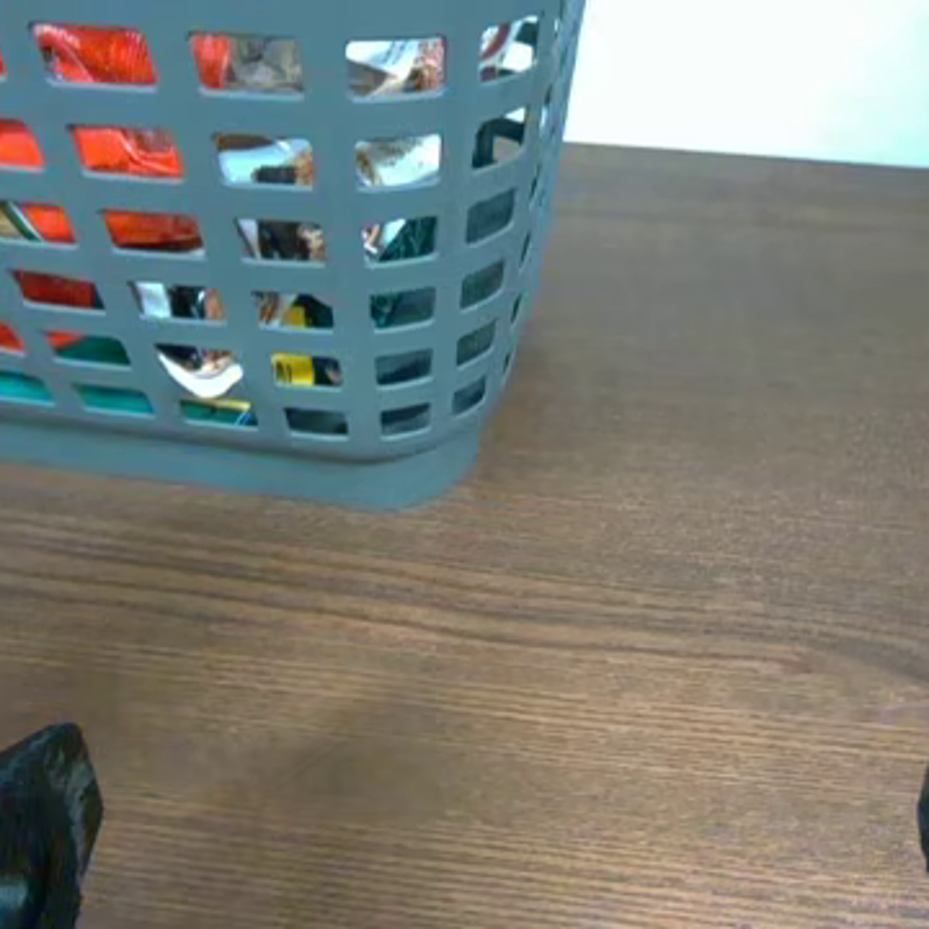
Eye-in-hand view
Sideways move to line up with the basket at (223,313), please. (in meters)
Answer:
left: 0.086 meters
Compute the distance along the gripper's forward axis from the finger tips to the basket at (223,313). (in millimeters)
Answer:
169 millimeters
